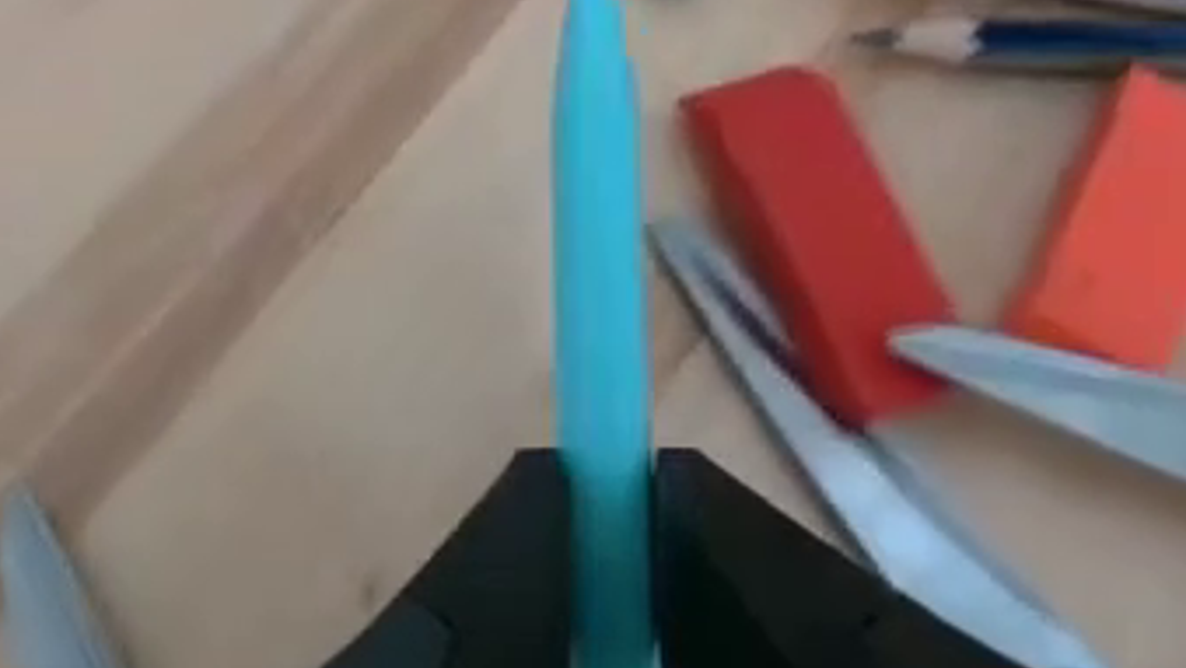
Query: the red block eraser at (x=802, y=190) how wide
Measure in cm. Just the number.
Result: 2
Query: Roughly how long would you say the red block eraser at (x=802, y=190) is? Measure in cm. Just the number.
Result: 5
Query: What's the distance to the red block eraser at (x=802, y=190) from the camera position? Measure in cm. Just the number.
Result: 15
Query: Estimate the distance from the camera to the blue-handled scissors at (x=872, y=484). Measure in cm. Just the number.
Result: 14
